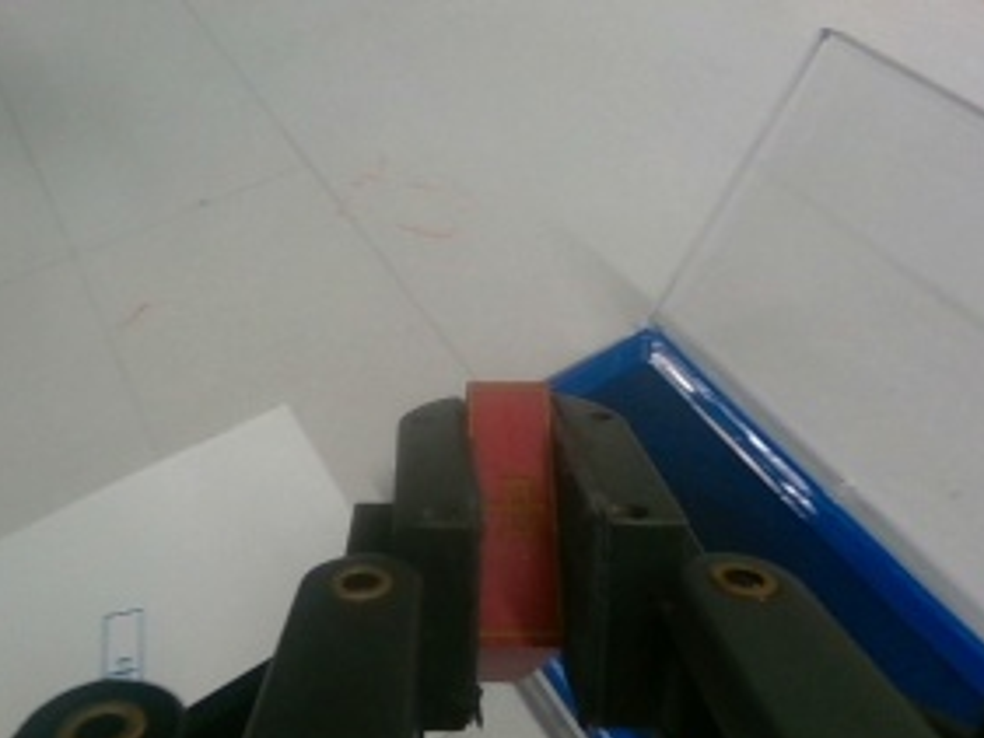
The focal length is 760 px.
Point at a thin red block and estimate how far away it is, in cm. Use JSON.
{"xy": [509, 526], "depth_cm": 9.2}
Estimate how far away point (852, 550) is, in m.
0.174
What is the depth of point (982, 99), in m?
0.300
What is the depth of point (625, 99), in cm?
30.3
